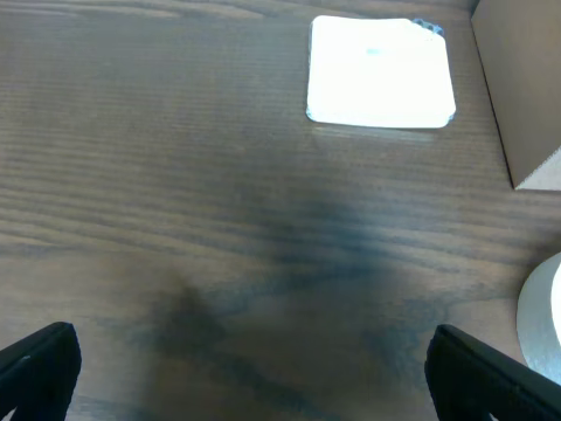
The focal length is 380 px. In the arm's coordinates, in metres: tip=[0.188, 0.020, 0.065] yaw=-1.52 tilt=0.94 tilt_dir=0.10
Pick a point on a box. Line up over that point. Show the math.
Box: at (548, 40)
Where the gripper would land: (257, 372)
Gap right in the image ~ 0.139 m
Gap up in the image ~ 0.142 m
Image right, in the arm's axes = (cos(yaw), sin(yaw)) = (cos(-1.52), sin(-1.52)) = (0.051, -0.999)
Image up, in the arm's axes = (-sin(yaw), cos(yaw)) = (0.999, 0.051)
Move = gap right * image right + gap up * image up = 0.139 * (0.051, -0.999) + 0.142 * (0.999, 0.051) = (0.149, -0.132) m
Goal = tip + move = (0.188, 0.020) + (0.149, -0.132) = (0.337, -0.112) m
Distance to move = sqrt(0.149**2 + (-0.132)**2) = 0.199 m
Lined up already (within 0.02 m)? 0.199 >= 0.02, so no
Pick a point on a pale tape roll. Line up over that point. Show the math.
Pale tape roll: at (548, 344)
Where the gripper would land: (257, 372)
Gap right in the image ~ 0.112 m
Gap up in the image ~ 0.009 m
Image right, in the arm's axes = (cos(yaw), sin(yaw)) = (cos(-1.52), sin(-1.52)) = (0.051, -0.999)
Image up, in the arm's axes = (-sin(yaw), cos(yaw)) = (0.999, 0.051)
Move = gap right * image right + gap up * image up = 0.112 * (0.051, -0.999) + 0.009 * (0.999, 0.051) = (0.015, -0.111) m
Goal = tip + move = (0.188, 0.020) + (0.015, -0.111) = (0.203, -0.091) m
Distance to move = sqrt(0.015**2 + (-0.111)**2) = 0.112 m
Lined up already (within 0.02 m)? 0.112 >= 0.02, so no
